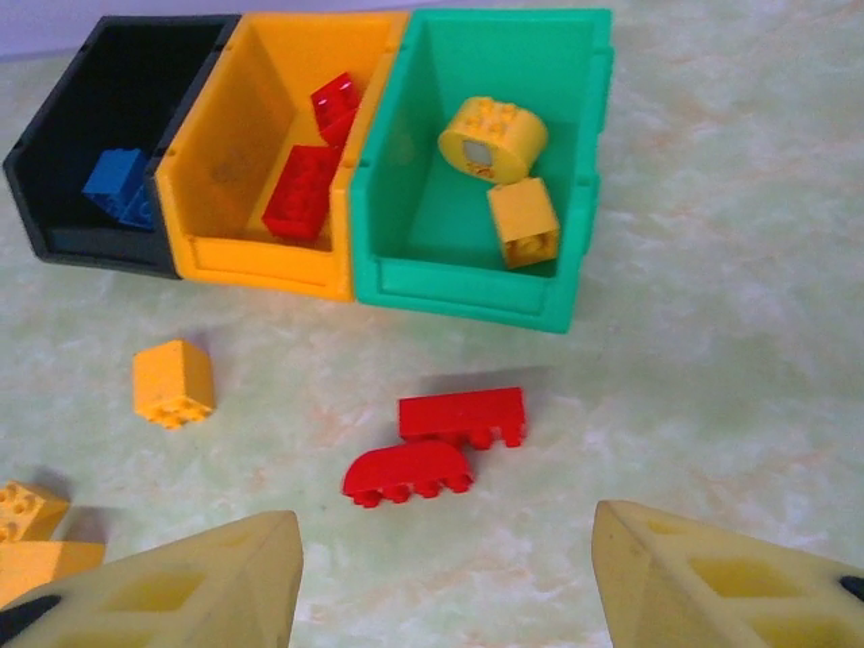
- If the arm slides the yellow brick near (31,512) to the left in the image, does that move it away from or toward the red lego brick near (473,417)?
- Away from
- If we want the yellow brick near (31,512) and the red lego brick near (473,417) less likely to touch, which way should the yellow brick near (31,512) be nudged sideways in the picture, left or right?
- Left
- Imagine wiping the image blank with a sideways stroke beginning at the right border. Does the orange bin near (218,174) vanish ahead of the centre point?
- No
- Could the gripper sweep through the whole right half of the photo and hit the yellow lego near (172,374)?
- No
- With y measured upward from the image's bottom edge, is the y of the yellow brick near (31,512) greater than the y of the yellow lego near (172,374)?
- No
